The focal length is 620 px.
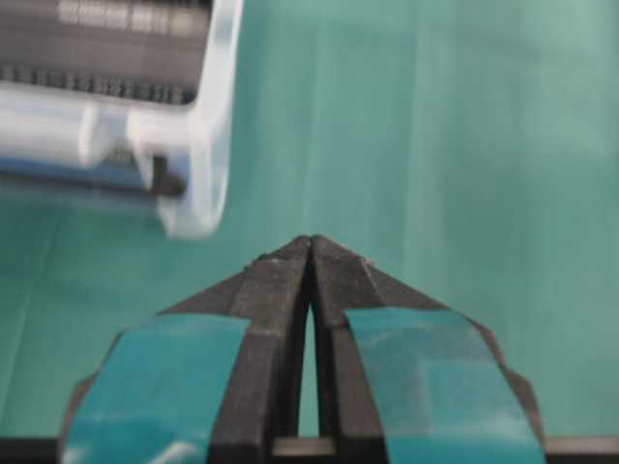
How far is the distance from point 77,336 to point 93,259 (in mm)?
339

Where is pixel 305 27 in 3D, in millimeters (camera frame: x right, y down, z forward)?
(5, -169, 519)

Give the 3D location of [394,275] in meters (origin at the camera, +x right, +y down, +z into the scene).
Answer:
(0.069, 0.035, 0.449)

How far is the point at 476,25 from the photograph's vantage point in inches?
21.37

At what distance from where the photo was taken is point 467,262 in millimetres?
138

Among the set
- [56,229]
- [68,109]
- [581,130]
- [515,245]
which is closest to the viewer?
[68,109]

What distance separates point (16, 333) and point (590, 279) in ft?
1.506

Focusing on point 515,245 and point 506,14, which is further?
point 506,14

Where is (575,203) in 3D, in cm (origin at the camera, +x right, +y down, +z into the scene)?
(22.0, -1.9, 48.9)

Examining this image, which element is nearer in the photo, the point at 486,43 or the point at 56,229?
the point at 56,229

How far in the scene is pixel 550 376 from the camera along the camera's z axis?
97 millimetres

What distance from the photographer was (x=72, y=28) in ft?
1.113

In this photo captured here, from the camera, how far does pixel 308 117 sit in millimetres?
489

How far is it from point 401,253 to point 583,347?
36.6 cm

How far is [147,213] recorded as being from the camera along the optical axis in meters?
0.444

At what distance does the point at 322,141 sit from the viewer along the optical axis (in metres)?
0.482

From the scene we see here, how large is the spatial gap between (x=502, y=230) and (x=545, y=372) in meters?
0.392

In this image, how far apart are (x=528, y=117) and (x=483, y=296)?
43.1cm

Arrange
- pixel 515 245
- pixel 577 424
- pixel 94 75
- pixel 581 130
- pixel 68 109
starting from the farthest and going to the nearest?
pixel 581 130, pixel 515 245, pixel 94 75, pixel 68 109, pixel 577 424

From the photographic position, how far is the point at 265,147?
1.557ft

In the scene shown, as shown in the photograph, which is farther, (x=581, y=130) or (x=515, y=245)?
(x=581, y=130)

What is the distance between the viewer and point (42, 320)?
0.101m

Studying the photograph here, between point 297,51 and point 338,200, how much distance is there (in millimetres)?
137
